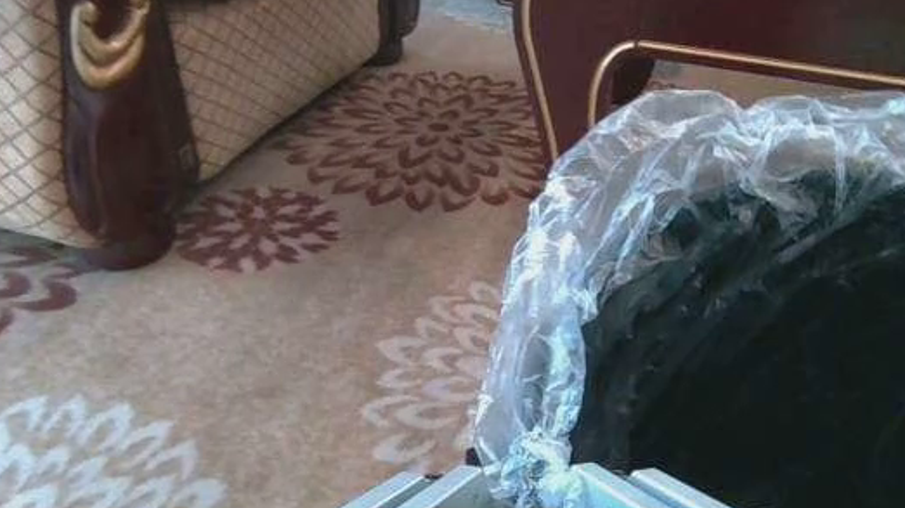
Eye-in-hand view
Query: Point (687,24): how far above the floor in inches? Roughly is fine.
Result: 13 in
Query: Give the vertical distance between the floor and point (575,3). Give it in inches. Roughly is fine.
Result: 14 in
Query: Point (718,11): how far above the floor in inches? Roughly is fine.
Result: 14 in
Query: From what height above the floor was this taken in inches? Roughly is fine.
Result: 20 in
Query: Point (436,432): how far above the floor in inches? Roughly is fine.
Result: 0 in
